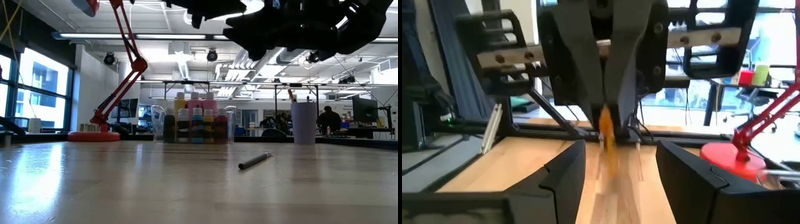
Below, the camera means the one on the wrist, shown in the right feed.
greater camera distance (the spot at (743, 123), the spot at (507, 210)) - The spot at (743, 123)
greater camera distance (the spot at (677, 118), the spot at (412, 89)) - The spot at (677, 118)
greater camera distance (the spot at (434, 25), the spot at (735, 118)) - The spot at (735, 118)
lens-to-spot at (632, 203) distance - 15in
